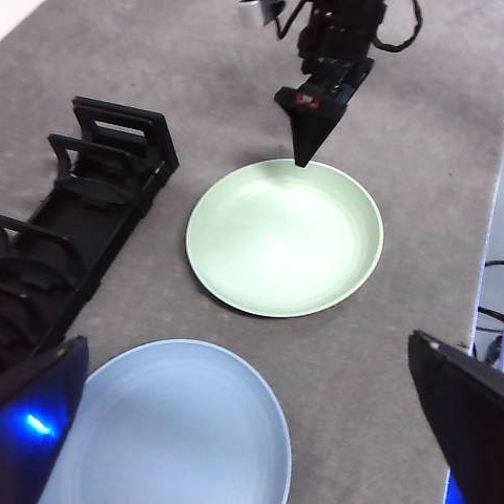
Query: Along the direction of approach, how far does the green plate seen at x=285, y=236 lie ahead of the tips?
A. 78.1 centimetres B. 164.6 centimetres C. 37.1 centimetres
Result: C.
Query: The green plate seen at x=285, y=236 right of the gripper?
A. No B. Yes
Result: B.
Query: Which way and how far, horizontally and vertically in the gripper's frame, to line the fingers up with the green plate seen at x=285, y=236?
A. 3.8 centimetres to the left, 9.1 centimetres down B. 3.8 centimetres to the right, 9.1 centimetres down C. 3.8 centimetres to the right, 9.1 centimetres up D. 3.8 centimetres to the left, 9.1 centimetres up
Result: B.
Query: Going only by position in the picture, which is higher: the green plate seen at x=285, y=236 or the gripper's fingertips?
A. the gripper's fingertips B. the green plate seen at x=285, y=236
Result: B.
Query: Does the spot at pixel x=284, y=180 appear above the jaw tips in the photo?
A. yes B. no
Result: A.
